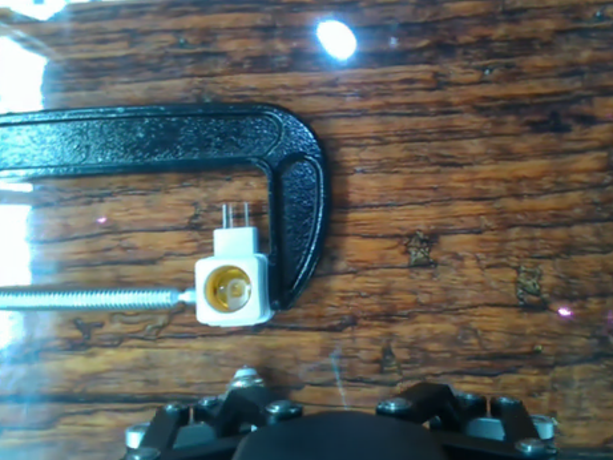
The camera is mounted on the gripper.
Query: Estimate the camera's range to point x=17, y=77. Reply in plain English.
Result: The range from the camera to point x=17, y=77 is 0.433 m.
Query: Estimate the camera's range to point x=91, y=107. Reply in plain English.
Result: The range from the camera to point x=91, y=107 is 0.428 m.
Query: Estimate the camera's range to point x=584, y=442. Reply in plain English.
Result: The range from the camera to point x=584, y=442 is 0.394 m.
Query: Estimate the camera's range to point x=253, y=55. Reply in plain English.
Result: The range from the camera to point x=253, y=55 is 0.419 m.
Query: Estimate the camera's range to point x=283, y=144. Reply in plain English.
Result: The range from the camera to point x=283, y=144 is 0.401 m.
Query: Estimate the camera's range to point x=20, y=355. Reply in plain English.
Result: The range from the camera to point x=20, y=355 is 0.427 m.
